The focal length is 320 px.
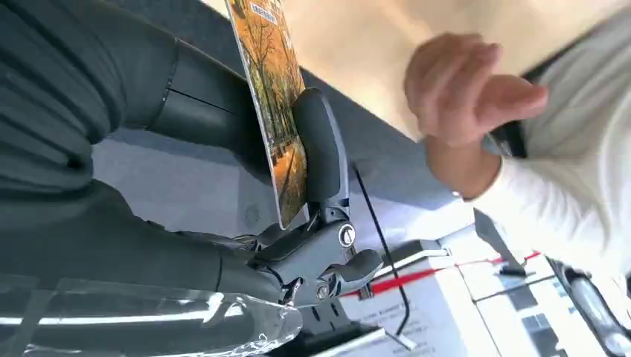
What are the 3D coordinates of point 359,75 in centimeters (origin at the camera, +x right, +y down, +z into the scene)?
(4.9, -11.9, 36.2)

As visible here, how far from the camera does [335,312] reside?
3.637 feet

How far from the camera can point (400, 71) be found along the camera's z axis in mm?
376

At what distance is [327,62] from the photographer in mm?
334

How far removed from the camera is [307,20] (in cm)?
28.8

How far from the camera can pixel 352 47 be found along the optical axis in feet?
1.07

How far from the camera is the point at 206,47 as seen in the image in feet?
3.70

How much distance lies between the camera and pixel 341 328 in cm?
107.6

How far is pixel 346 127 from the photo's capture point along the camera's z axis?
1794 millimetres

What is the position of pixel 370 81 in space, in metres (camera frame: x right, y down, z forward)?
(0.063, -0.116, 0.374)

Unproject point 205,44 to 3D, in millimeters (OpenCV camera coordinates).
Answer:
(-385, -475, 1119)

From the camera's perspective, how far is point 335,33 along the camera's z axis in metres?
0.31
